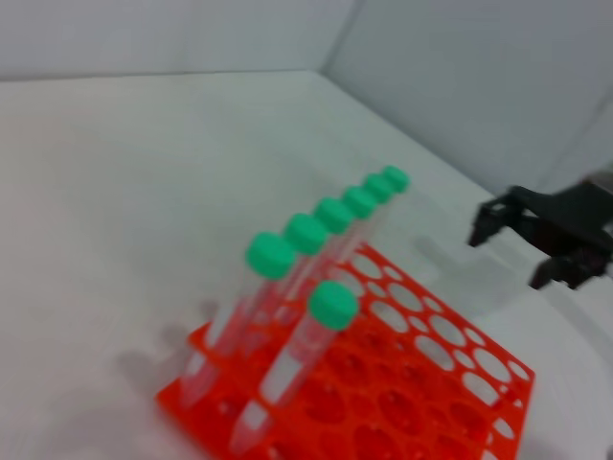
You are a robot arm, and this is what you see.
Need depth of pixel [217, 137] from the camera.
59.2 cm.
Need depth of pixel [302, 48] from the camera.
86.7 cm.
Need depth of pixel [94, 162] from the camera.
44.9 cm.
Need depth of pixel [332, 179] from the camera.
65.3 cm.
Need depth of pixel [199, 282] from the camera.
39.9 cm.
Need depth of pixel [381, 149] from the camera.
81.9 cm.
